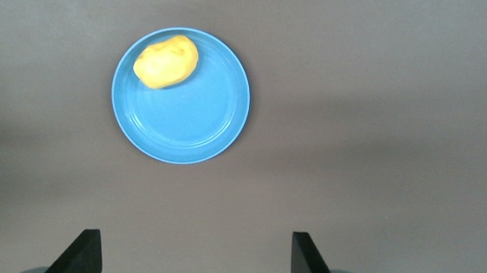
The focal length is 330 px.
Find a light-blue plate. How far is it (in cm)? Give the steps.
Position in the image: (186, 122)
Endpoints: (111, 95), (249, 95)
Apparent span = 249 − 111 = 138 px
Real span ≈ 20.0 cm
Distance from the camera = focal length × real span / apparent span = 330 × 20.0 / 138 = 47.8 cm
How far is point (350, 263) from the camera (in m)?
0.548
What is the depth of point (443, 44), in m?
0.472
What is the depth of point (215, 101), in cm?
48.5
